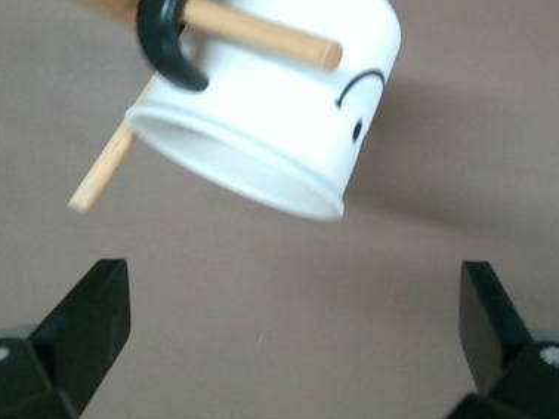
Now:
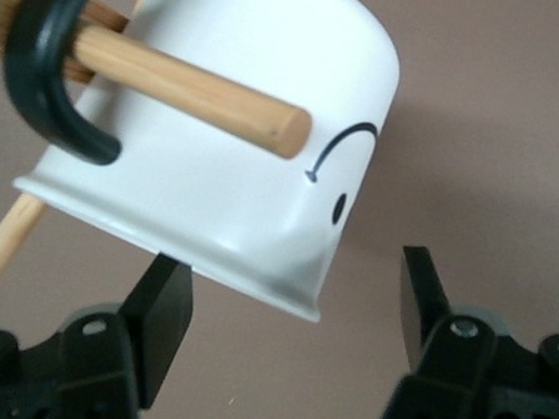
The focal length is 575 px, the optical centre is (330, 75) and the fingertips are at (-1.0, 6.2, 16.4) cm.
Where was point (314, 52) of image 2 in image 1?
[338, 17]
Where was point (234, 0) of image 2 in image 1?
out of view
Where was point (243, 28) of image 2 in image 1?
out of view
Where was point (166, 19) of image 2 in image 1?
out of view
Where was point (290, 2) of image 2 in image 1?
out of view
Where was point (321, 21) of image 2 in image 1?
out of view
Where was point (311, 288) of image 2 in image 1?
[338, 183]
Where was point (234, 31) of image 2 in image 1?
[283, 2]
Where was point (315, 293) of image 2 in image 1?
[341, 190]
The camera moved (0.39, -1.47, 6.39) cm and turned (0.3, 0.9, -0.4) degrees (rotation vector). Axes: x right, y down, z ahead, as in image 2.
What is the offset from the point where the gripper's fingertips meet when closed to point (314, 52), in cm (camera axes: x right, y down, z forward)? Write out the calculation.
Same point in image 1: (338, 17)
Lens distortion: small
With the camera's turn undone = (338, 17) rotated by (-0.3, -0.9, 0.4) degrees = (329, 20)
Parallax in y = 20 - 52 = -32 px
Pixels from centre = 20 - 75 = -55 px
Depth = (focal length × move down - pixels from centre × move ahead) / parallax = (575 × (-1.47) - (-55) × 6.39) / (-32) = (-845.25 - (-351.45)) / (-32) = -493.8 / (-32) = 15.4 cm
Right of the camera = (x - centre x) × depth / focal length = (314 - 330) × 15.4 / 575 = -0.4 cm
Down from the camera = (y - centre y) × depth / focal length = (52 - 75) × 15.4 / 575 = -0.6 cm
Offset = (right, down, depth) - fingertips = (-0.4, -0.6, 15.4) - (-1.0, 6.2, 16.4) = (0.6, -6.8, -1.0) cm
If I closed now, would that point be between the fingertips? no
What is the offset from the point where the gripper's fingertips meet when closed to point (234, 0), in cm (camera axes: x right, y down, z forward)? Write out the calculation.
Same point in image 1: out of view, so can't triangulate
Depth ≈ 15.2 cm
Right of the camera = (x - centre x) × depth / focal length = (234 - 330) × 15.2 / 575 = -2.5 cm
Down from the camera = (y - centre y) × depth / focal length = (0 - 75) × 15.2 / 575 = -2.0 cm
Offset = (right, down, depth) - fingertips = (-2.5, -2.0, 15.2) - (-1.0, 6.2, 16.4) = (-1.5, -8.2, -1.2) cm
If I closed now, would that point be between the fingertips? no
